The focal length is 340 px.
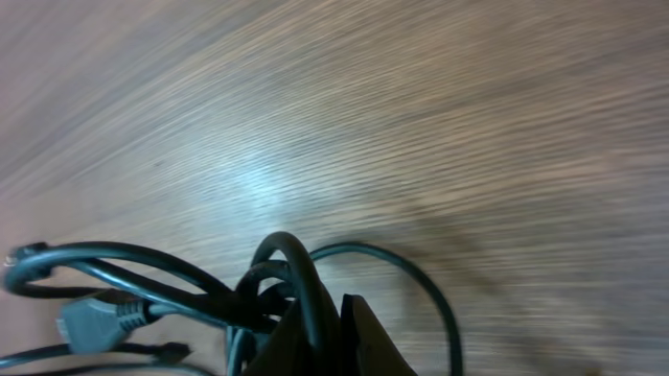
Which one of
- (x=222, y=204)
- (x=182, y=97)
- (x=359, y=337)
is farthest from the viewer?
(x=182, y=97)

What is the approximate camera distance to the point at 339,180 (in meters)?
0.199

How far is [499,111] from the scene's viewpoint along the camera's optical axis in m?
0.163

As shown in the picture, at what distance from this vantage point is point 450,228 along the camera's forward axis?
17.1 centimetres

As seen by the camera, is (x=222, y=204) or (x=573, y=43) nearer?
(x=573, y=43)

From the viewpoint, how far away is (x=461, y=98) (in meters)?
0.170

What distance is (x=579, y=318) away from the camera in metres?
0.147

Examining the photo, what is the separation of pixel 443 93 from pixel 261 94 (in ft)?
0.383

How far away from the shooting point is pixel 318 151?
20.6cm

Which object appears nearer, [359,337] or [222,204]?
[359,337]

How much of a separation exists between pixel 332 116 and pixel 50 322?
14.04 inches

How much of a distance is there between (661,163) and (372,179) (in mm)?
123

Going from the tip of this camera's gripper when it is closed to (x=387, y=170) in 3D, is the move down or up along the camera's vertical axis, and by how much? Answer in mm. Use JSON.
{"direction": "up", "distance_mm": 44}

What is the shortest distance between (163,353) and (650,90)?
0.336 meters

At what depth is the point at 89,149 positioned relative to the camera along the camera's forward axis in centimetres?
31.2

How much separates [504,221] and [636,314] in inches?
2.39

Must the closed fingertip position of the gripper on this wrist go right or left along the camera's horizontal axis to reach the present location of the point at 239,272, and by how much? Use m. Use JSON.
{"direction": "left", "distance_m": 0.062}

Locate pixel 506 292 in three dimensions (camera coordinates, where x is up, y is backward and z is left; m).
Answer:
(-0.050, -0.160, -0.083)

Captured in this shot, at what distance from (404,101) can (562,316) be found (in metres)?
0.127

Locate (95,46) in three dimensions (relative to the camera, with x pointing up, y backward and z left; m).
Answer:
(0.131, -0.312, 0.219)

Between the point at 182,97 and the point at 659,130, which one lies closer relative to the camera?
the point at 659,130

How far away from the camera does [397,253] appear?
0.601 feet

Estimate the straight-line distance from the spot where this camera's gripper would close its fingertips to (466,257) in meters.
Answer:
0.099

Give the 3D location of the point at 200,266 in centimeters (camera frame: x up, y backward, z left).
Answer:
(-5.8, -24.7, 9.6)

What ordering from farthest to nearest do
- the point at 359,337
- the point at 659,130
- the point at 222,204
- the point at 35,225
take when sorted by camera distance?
the point at 35,225
the point at 222,204
the point at 659,130
the point at 359,337

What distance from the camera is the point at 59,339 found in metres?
0.326

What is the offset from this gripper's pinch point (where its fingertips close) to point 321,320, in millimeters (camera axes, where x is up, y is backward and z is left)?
(5, 19, 2)
